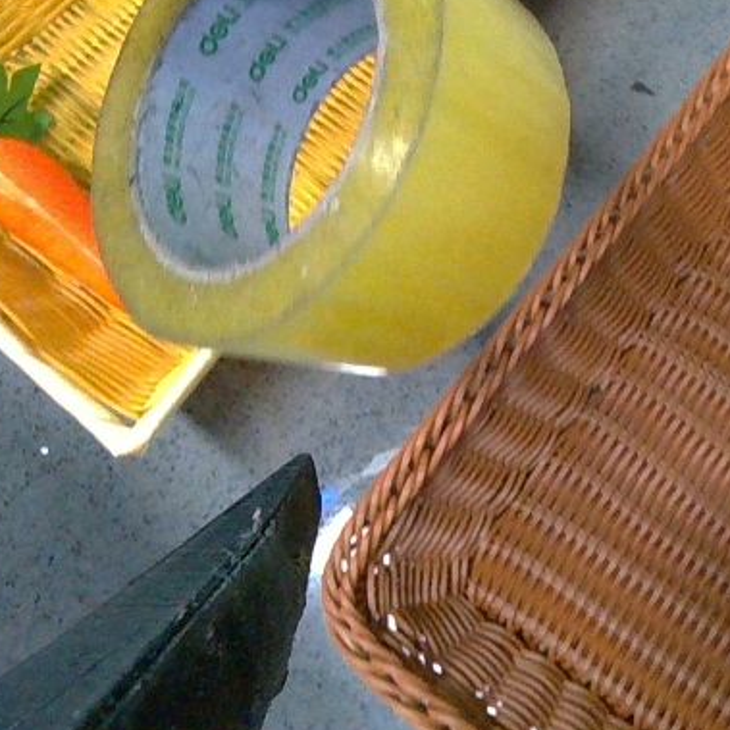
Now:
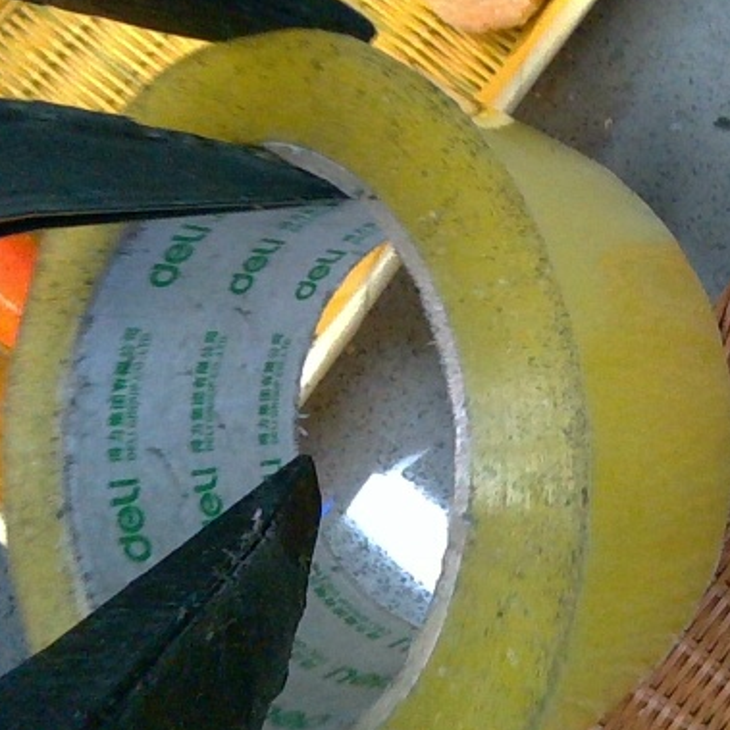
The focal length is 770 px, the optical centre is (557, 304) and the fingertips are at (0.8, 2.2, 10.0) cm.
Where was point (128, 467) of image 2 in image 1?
[174, 170]
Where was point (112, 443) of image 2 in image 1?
[166, 152]
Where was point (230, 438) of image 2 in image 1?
[241, 184]
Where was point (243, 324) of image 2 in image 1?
[256, 106]
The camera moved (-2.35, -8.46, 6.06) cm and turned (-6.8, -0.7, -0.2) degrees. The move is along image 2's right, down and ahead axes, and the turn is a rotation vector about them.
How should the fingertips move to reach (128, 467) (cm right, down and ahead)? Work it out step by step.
Same point in image 1: (174, 170)
Lens distortion: small
Without the rotation = (174, 170) rotated by (6.8, 0.7, 0.2) degrees = (176, 73)
Shift in y = 73 - 467 = -394 px
Pixels from centre = 73 - 304 = -231 px
Depth = (focal length × move down - pixels from centre × move ahead) / shift = (770 × (-8.46) - (-231) × 6.06) / (-394) = (-6514.2 - (-1399.86)) / (-394) = -5114.34 / (-394) = 13.0 cm
Right of the camera = (x - centre x) × depth / focal length = (128 - 557) × 13.0 / 770 = -7.2 cm
Down from the camera = (y - centre y) × depth / focal length = (467 - 304) × 13.0 / 770 = 2.8 cm
Offset = (right, down, depth) - fingertips = (-7.2, 2.8, 13.0) - (0.8, 2.2, 10.0) = (-8.0, 0.6, 3.0) cm
Would closing now pinch that exact spot? no
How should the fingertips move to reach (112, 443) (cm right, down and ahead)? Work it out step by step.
Same point in image 1: (166, 152)
Lens distortion: small
Without the rotation = (166, 152) rotated by (6.8, 0.7, 0.2) degrees = (166, 54)
Shift in y = 54 - 443 = -389 px
Pixels from centre = 54 - 304 = -250 px
Depth = (focal length × move down - pixels from centre × move ahead) / shift = (770 × (-8.46) - (-250) × 6.06) / (-389) = (-6514.2 - (-1515)) / (-389) = -4999.2 / (-389) = 12.9 cm
Right of the camera = (x - centre x) × depth / focal length = (112 - 557) × 12.9 / 770 = -7.5 cm
Down from the camera = (y - centre y) × depth / focal length = (443 - 304) × 12.9 / 770 = 2.3 cm
Offset = (right, down, depth) - fingertips = (-7.5, 2.3, 12.9) - (0.8, 2.2, 10.0) = (-8.3, 0.1, 2.9) cm
Would closing now pinch that exact spot? no
